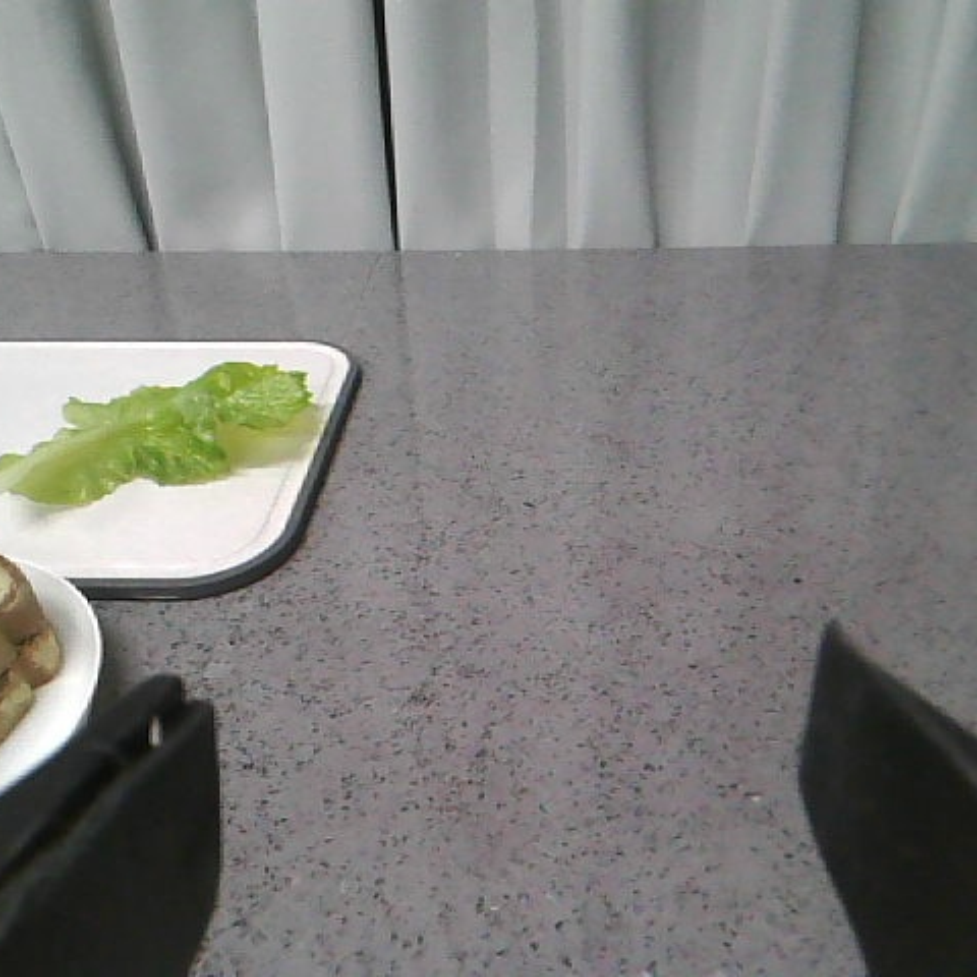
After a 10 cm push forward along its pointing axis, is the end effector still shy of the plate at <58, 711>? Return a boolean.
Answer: True
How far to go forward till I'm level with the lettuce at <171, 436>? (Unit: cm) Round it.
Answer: Around 38 cm
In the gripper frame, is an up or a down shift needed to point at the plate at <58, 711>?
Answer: Down
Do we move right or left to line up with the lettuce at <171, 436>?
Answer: Left
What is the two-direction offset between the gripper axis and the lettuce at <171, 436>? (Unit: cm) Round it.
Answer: 16 cm to the left, 9 cm down
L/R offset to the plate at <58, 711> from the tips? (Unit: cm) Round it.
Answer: 16 cm to the left
